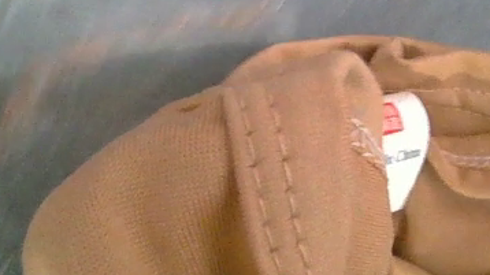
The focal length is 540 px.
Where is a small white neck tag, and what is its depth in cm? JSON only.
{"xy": [403, 148], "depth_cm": 12.2}
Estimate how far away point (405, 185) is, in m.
0.125
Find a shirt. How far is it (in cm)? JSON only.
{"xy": [193, 251], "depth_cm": 6.5}
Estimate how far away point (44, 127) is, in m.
0.134
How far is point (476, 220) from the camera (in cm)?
13.4
